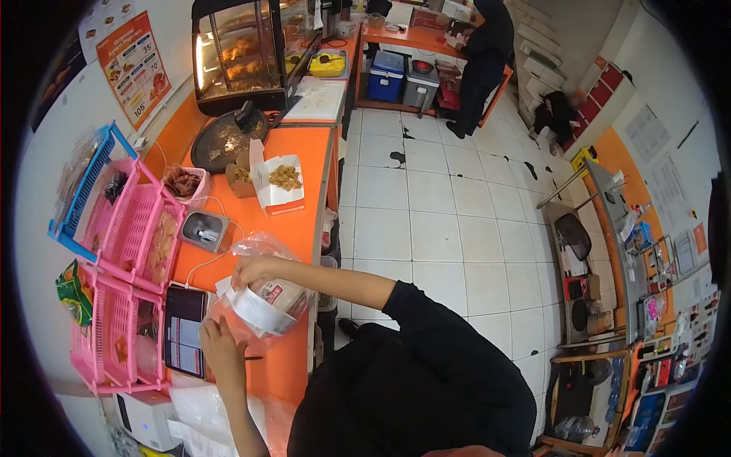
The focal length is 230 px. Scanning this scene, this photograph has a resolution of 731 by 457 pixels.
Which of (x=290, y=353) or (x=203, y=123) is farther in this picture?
(x=203, y=123)

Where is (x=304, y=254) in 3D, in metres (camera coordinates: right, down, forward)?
(-0.209, 0.078, 0.720)

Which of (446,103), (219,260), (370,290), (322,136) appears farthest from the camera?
(446,103)

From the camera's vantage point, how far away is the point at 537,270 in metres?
1.758

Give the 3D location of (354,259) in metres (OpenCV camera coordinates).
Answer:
(-0.110, 0.200, 1.552)

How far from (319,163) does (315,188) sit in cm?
10.7

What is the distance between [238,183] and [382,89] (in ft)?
6.210

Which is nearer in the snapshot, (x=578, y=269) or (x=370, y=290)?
(x=370, y=290)

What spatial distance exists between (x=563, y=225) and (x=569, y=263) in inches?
15.51

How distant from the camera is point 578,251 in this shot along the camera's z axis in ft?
5.127

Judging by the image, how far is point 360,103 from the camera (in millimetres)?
2166

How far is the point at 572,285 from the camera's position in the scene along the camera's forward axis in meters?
1.462

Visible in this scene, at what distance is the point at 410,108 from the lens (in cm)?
222.8

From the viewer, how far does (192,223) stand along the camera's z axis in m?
0.566

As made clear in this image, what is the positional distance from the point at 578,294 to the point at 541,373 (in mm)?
810

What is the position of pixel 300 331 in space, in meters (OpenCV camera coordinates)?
(-0.186, 0.271, 0.565)

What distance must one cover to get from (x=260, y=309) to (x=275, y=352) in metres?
0.216

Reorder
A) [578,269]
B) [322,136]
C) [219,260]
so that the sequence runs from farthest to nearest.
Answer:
[578,269] → [322,136] → [219,260]

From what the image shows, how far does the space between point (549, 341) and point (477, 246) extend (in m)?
1.175

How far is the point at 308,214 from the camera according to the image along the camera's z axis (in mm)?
712

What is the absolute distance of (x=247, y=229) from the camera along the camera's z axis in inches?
26.30

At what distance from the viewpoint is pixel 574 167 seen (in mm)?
2573

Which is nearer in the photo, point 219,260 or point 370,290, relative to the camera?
point 370,290
